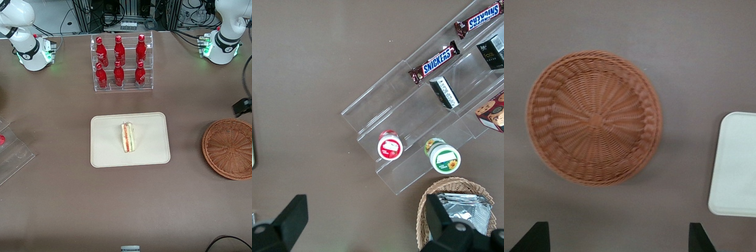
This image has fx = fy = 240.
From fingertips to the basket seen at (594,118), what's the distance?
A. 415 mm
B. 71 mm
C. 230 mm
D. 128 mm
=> A
